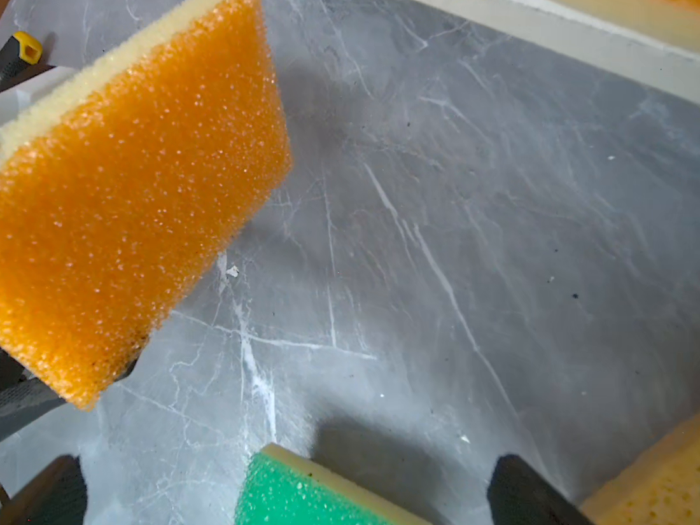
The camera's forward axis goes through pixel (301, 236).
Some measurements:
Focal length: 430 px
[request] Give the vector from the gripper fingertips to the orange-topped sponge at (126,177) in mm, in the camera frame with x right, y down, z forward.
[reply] (-42, -64, 17)
